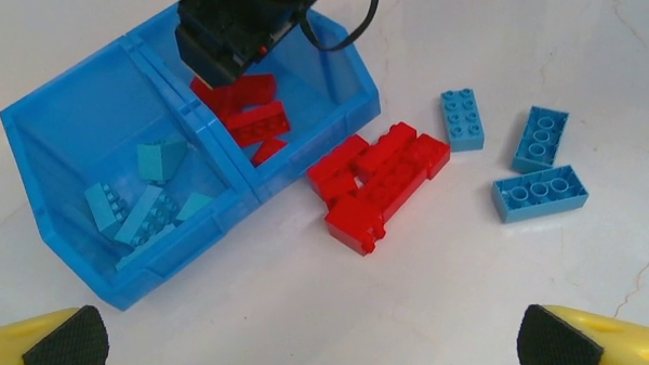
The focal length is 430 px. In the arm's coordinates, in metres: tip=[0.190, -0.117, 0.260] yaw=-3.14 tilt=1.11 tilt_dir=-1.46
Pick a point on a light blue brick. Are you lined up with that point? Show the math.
Light blue brick: pixel (539, 143)
Going straight down, the gripper lands: below the picture
Error right in the picture ~ 0.155 m
Error up in the picture ~ 0.214 m
Picture right, in the arm's axes = (cos(yaw), sin(yaw)) = (cos(-3.14), sin(-3.14)) = (-1.000, -0.002)
Picture up, in the arm's axes = (-sin(yaw), cos(yaw)) = (0.002, -1.000)
Move = error right * picture right + error up * picture up = 0.155 * (-1.000, -0.002) + 0.214 * (0.002, -1.000) = (-0.155, -0.214) m
New position = tip + move = (0.190, -0.117) + (-0.155, -0.214) = (0.035, -0.331) m
Distance to move = sqrt((-0.155)**2 + (-0.214)**2) = 0.264 m
Lined up (within 0.02 m)? 0.264 >= 0.02, so no
